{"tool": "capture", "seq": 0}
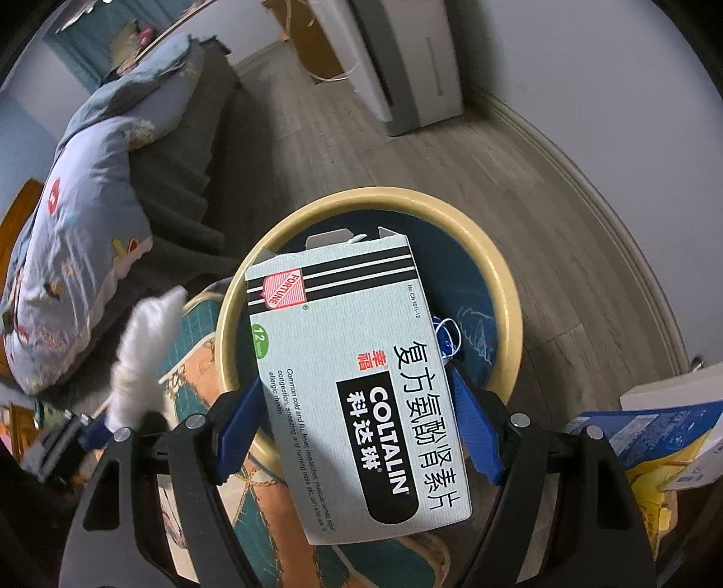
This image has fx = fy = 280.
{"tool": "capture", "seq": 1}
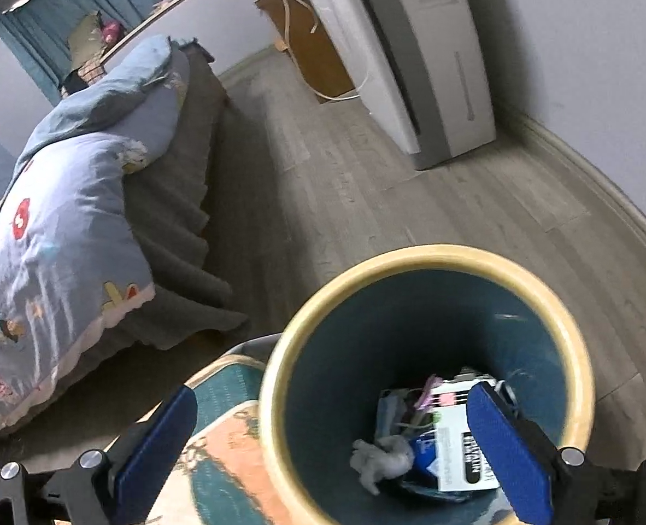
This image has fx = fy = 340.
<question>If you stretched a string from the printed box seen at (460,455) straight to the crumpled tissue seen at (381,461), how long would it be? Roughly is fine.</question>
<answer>9 cm</answer>
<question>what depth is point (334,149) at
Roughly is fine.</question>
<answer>97 cm</answer>
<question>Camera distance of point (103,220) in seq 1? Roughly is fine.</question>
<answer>38 cm</answer>
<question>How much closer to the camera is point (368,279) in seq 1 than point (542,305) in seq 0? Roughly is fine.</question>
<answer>9 cm</answer>
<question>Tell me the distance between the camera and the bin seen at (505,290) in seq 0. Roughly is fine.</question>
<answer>17 cm</answer>
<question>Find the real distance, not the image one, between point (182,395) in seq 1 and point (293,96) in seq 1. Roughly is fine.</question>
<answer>155 cm</answer>
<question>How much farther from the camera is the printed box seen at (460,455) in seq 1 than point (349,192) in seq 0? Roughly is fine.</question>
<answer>5 cm</answer>
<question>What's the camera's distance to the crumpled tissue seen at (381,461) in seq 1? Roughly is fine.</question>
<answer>32 cm</answer>
